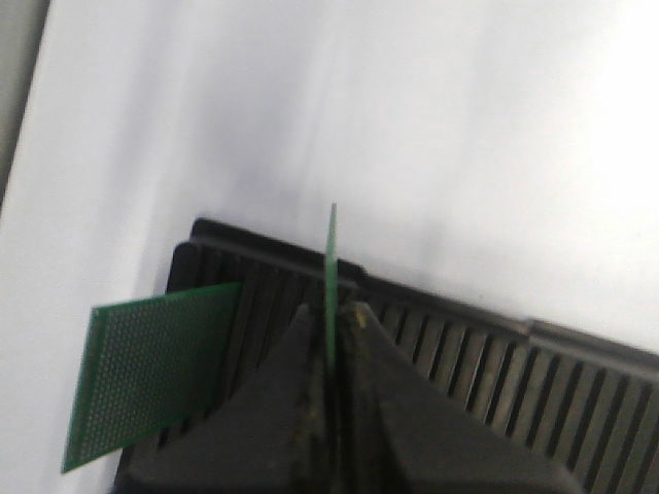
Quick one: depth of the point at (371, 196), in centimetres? The depth is 26.0 cm.
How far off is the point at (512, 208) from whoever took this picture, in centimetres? The point at (512, 208) sits about 25.2 cm away.
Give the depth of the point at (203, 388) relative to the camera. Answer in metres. Roughly 0.230 m.
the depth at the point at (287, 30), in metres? 0.266 m from the camera.
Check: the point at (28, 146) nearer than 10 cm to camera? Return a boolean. False
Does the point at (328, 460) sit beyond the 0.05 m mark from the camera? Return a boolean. True
